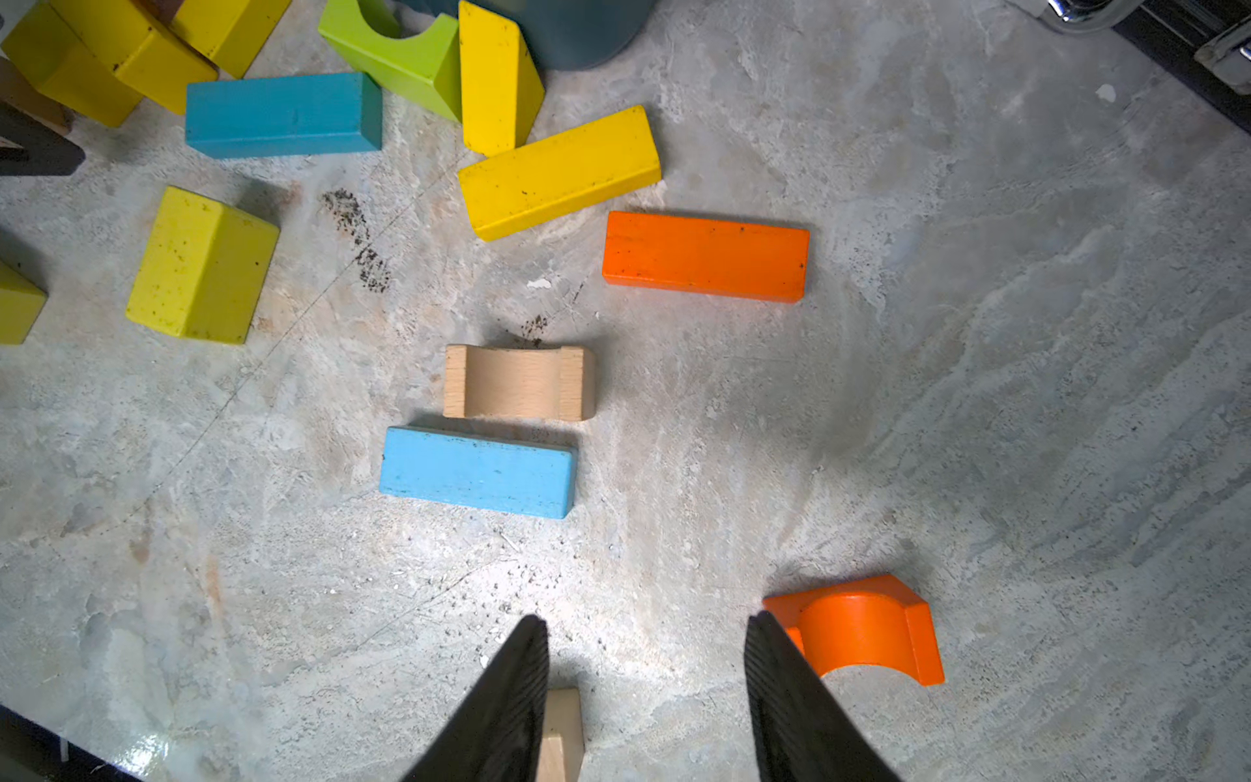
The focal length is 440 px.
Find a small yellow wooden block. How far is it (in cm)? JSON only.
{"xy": [210, 246], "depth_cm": 19.2}
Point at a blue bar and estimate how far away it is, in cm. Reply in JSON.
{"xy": [293, 115], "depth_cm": 20.8}
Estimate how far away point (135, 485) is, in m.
0.218
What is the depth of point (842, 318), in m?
0.205
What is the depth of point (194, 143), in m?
0.212
